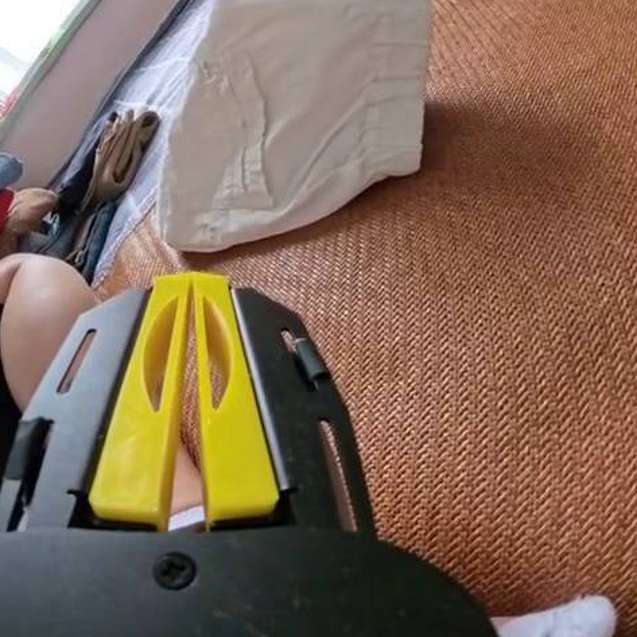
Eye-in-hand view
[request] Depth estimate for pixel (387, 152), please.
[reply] About 15.7 in.
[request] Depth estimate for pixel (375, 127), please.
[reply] About 15.5 in.
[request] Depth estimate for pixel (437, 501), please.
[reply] About 10.8 in.
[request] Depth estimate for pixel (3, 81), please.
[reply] About 69.5 in.
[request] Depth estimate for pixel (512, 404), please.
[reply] About 10.9 in.
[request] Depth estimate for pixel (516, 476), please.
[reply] About 10.0 in.
